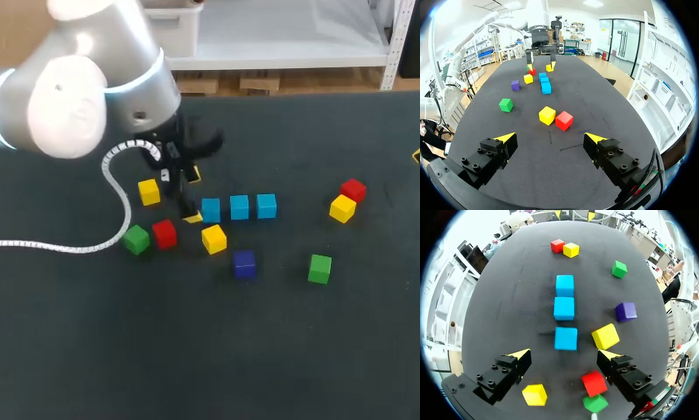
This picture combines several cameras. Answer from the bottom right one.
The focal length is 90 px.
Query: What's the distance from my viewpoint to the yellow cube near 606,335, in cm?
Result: 12.4 centimeters
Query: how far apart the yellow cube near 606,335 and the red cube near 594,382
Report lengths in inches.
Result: 2.9 inches
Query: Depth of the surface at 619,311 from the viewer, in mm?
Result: 152 millimeters
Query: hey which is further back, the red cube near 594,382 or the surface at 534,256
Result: the surface at 534,256
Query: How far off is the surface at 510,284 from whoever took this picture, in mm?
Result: 190 millimeters
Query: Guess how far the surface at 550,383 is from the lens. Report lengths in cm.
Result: 13.1 centimeters
